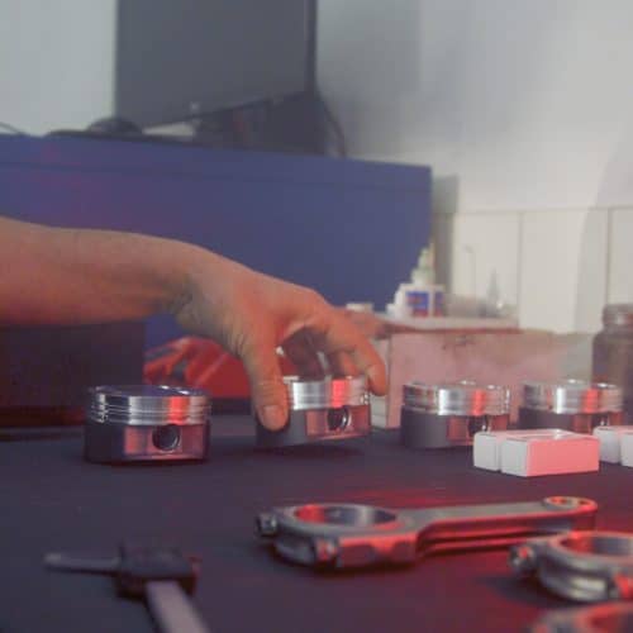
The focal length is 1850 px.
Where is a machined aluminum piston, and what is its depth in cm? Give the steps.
Position in the image: (146, 424)
Endpoints: (86, 426), (208, 422)
Size in the image = sqrt((208 - 86)^2 + (426 - 422)^2) = 122 px
Physical size ≈ 8.6 cm
Distance = focal length * physical size / size in the image = 1850 * 8.6 / 122 = 130.4 cm
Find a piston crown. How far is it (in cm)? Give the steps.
Position in the image: (148, 405)
Endpoints: (89, 403), (210, 407)
Size in the image = sqrt((210 - 89)^2 + (407 - 403)^2) = 121 px
Physical size ≈ 8.6 cm
Distance = focal length * physical size / size in the image = 1850 * 8.6 / 121 = 131.5 cm
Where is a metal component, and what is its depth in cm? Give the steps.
Position in the image: (413, 529)
Endpoints: (266, 534), (593, 517)
Size in the image = sqrt((593 - 266)^2 + (534 - 517)^2) = 327 px
Physical size ≈ 18.3 cm
Distance = focal length * physical size / size in the image = 1850 * 18.3 / 327 = 103.5 cm
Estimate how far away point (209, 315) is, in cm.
143.0
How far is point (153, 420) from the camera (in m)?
1.308
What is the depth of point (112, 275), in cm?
146.9
